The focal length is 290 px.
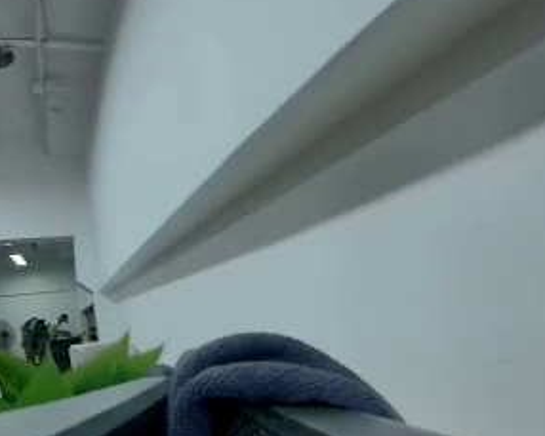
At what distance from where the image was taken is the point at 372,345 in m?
0.52

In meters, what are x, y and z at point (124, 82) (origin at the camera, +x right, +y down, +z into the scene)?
(-0.709, -0.700, 1.251)

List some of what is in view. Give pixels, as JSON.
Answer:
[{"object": "leaves", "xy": [39, 379]}]

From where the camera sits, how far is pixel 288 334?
2.266ft

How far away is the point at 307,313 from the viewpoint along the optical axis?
2.114ft

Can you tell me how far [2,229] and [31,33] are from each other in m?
2.02

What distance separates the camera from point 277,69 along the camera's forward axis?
0.45 metres

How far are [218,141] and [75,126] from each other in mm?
2730

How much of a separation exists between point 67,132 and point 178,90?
256.8 cm

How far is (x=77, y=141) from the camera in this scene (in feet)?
8.72

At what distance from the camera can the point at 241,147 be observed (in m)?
0.54

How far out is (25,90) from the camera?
185.9 centimetres

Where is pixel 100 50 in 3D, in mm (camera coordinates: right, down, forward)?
(-1207, -1286, 1725)

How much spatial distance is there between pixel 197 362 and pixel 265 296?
688 mm

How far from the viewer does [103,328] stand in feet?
8.63

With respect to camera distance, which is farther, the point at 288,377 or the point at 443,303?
the point at 443,303

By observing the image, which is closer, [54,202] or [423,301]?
[423,301]

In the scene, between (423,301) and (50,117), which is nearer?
(423,301)
